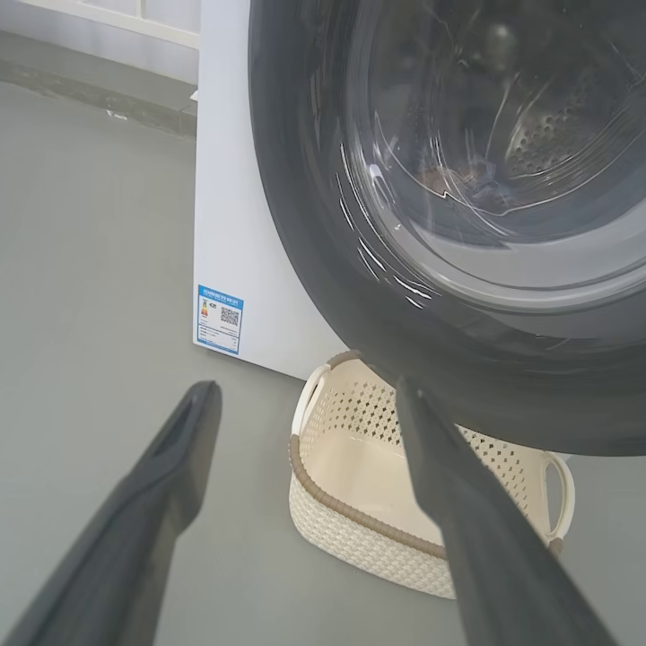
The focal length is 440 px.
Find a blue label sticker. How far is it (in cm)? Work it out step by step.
Pixel: (219, 308)
Edges: (195, 317), (241, 322)
Span in pixels = √((241 − 195)² + (322 − 317)²) = 46 px
True span ≈ 6.7 cm
Depth = focal length × true span / span in pixels = 440 × 6.7 / 46 = 64.1 cm
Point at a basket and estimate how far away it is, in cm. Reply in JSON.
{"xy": [359, 517], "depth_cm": 38.6}
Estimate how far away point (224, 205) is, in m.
0.50
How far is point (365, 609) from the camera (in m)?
0.45
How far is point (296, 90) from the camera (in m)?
0.38
